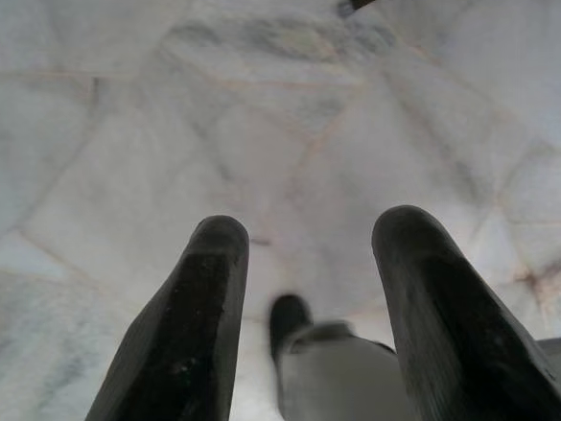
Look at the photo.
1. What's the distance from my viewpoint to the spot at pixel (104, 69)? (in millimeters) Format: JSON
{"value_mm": 651}
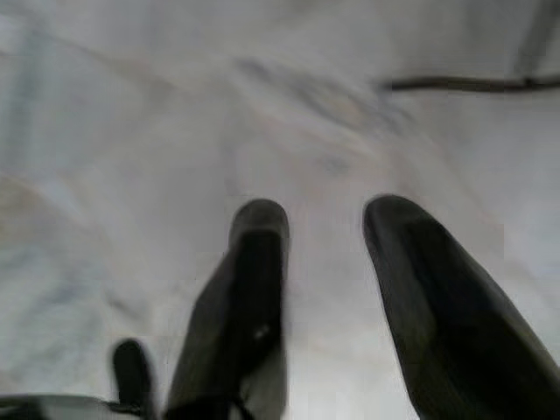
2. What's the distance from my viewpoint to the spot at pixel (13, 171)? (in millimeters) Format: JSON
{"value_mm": 758}
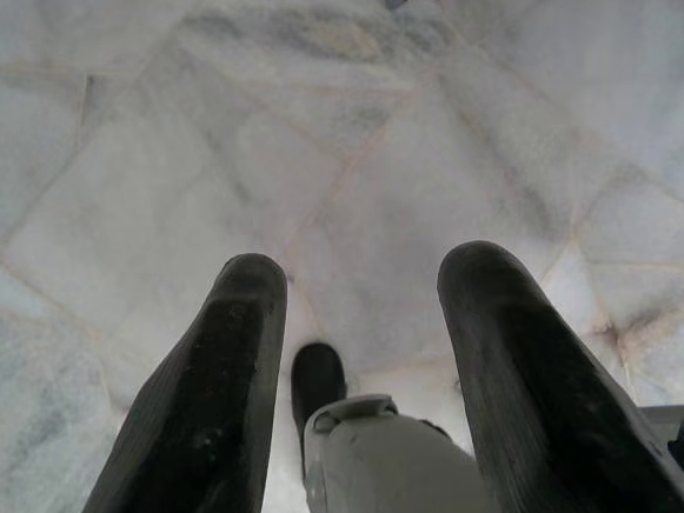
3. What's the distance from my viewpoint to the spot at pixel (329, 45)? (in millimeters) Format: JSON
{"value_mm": 670}
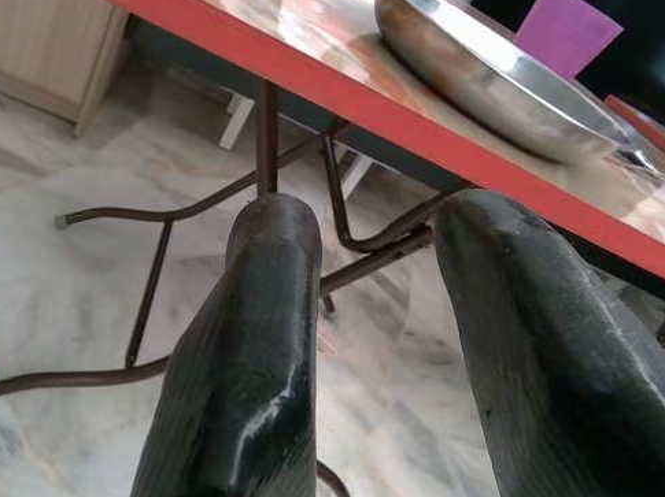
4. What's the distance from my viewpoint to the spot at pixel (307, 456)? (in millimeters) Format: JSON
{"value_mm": 67}
